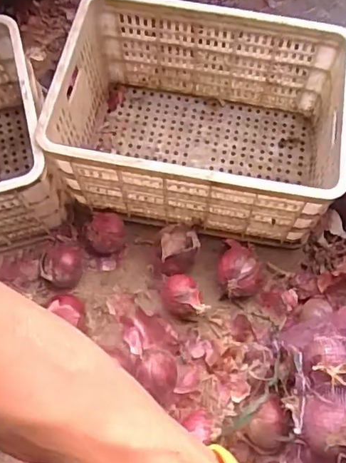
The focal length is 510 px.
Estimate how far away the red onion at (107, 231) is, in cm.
105.6
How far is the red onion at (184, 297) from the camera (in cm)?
100.1
